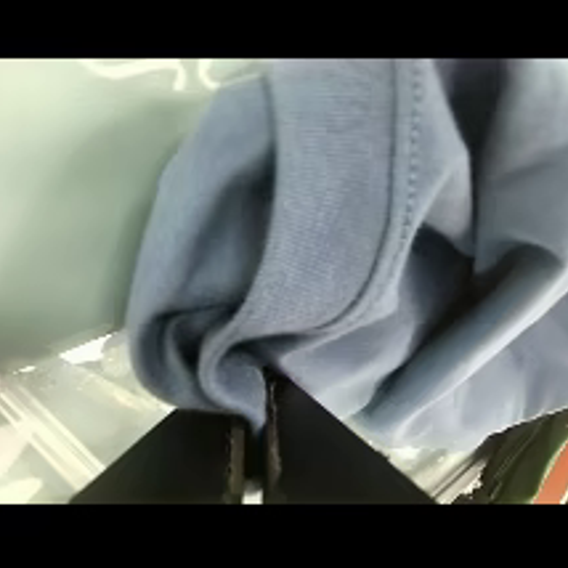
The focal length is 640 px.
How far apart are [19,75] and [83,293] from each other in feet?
0.162

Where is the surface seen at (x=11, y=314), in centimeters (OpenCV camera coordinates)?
(-5.5, 0.6, 12.8)

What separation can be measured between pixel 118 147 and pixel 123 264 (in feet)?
0.092

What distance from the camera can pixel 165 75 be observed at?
0.131 metres

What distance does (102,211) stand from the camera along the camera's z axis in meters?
0.133

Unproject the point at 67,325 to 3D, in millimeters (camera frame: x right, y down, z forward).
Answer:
(-48, 9, 140)

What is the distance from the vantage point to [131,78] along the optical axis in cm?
12.5

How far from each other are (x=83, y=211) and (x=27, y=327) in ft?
0.090

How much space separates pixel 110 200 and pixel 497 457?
2.027 ft

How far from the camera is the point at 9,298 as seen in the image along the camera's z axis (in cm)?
12.6

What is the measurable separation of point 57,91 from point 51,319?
4.9 cm

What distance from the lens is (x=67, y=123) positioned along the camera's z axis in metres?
0.118

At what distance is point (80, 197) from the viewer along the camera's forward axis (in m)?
0.128

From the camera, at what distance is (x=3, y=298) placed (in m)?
0.125

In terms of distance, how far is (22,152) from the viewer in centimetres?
11.4

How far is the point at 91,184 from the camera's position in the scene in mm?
128

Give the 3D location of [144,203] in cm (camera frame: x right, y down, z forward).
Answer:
(-3.1, -1.8, 14.1)
